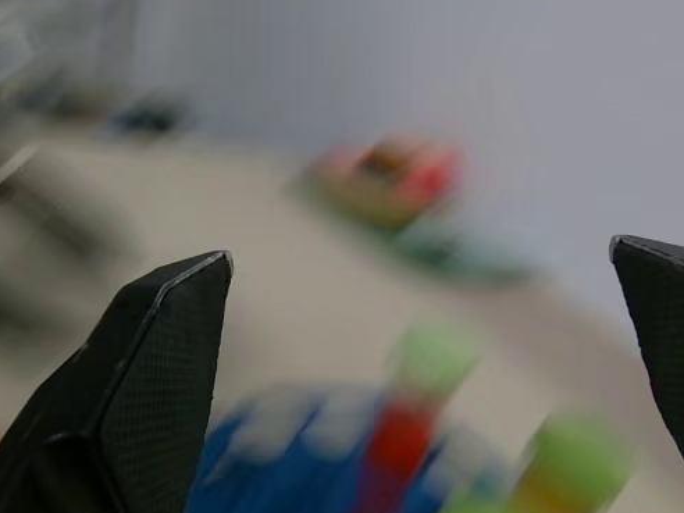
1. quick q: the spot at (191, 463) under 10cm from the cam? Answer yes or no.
Yes.
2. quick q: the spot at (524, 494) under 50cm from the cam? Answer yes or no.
Yes.
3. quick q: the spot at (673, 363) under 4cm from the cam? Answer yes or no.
No.
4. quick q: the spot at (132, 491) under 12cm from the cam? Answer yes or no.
Yes.
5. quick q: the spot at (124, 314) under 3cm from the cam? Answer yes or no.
No.
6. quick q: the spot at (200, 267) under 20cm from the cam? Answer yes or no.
Yes.
